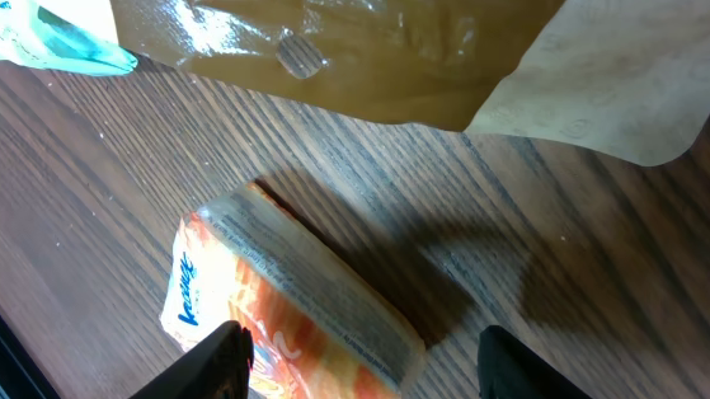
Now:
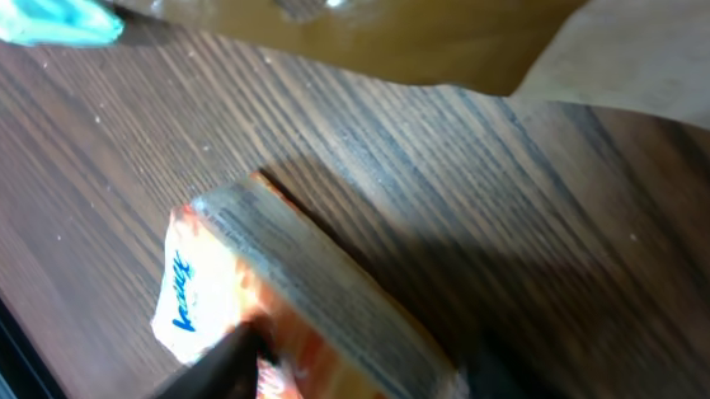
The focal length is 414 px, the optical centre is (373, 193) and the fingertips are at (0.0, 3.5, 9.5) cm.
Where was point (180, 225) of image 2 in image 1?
[189, 231]
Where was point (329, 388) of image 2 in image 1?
[319, 364]
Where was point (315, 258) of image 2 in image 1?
[305, 256]
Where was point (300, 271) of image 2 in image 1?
[292, 267]
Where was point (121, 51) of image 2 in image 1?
[127, 76]
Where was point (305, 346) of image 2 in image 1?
[297, 330]
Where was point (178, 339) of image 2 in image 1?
[183, 333]
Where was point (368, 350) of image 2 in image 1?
[351, 330]
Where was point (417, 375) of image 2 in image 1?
[393, 350]
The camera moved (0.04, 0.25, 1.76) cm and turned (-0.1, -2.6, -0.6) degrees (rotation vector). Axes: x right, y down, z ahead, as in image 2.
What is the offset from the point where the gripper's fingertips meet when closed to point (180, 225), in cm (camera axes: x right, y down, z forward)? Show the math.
Same point in image 1: (189, 231)
Lens distortion: small
Without the rotation = (189, 231) rotated by (0.1, 2.6, 0.6) degrees = (211, 228)
Parallax in x = 211 - 180 = 31 px
Pixels from centre = 211 - 373 = -162 px
Depth = (focal length * move right - pixels from centre * move ahead) / parallax = (414 * 0.04 - (-162) * 1.76) / 31 = (16.56 - (-285.12)) / 31 = 301.68 / 31 = 9.7 cm
Right of the camera = (x - centre x) * depth / focal length = (180 - 373) * 9.7 / 414 = -4.5 cm
Down from the camera = (y - centre y) * depth / focal length = (225 - 193) * 9.7 / 414 = 0.7 cm
Offset = (right, down, depth) - fingertips = (-4.5, 0.7, 9.7) - (0.0, 3.5, 9.5) = (-4.5, -2.8, 0.2) cm
Is that point where the fingertips would close? no
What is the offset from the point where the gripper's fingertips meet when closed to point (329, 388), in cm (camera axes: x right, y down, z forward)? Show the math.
Same point in image 1: (319, 364)
Lens distortion: small
Without the rotation = (319, 364) rotated by (0.1, 2.6, 0.6) degrees = (336, 362)
Parallax in y = 362 - 388 = -26 px
Pixels from centre = 362 - 193 = 169 px
Depth = (focal length * move down - pixels from centre * move ahead) / parallax = (414 * 0.25 - 169 * 1.76) / (-26) = (103.5 - 297.44) / (-26) = -193.94 / (-26) = 7.5 cm
Right of the camera = (x - centre x) * depth / focal length = (329 - 373) * 7.5 / 414 = -0.8 cm
Down from the camera = (y - centre y) * depth / focal length = (388 - 193) * 7.5 / 414 = 3.5 cm
Offset = (right, down, depth) - fingertips = (-0.8, 3.5, 7.5) - (0.0, 3.5, 9.5) = (-0.8, 0.0, -2.0) cm
Is that point where the fingertips would close? yes
